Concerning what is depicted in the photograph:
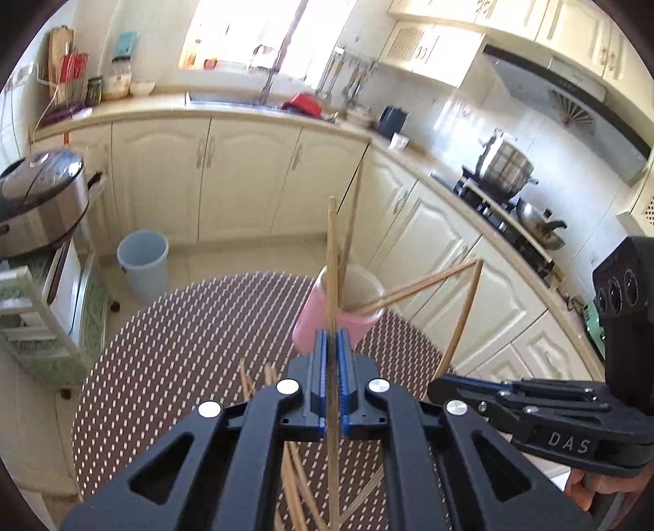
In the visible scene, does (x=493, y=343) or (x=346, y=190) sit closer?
(x=493, y=343)

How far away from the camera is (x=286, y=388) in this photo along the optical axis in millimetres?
76

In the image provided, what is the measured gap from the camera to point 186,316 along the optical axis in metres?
0.288

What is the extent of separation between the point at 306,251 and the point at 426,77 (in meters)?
1.405

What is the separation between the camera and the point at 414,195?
1.099m

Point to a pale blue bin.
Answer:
(143,262)

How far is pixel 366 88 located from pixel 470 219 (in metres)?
1.331

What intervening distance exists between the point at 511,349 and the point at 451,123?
1.447 metres

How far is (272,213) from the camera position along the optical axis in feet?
4.358

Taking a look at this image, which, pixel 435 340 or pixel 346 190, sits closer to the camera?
pixel 435 340

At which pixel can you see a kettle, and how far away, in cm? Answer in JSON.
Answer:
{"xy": [540, 227], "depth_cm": 75.3}

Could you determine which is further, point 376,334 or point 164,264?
point 164,264

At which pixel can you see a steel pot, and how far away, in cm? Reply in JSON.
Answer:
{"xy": [505, 166], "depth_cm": 86.8}

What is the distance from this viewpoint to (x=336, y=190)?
4.680ft

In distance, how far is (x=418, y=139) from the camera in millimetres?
1591

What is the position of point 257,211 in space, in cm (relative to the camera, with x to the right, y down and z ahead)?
(-38.0, -32.6, 126.8)

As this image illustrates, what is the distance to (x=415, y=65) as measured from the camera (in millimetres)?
1124

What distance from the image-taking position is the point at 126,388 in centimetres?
18.8

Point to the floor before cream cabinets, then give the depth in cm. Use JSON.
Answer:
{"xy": [235, 259], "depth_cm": 131.3}

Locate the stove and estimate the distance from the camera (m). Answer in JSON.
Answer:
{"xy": [499, 204], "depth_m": 0.925}

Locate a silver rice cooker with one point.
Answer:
[41, 200]

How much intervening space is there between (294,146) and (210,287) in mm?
973

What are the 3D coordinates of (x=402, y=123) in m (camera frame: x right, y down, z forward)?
(0.491, -1.006, 1.416)
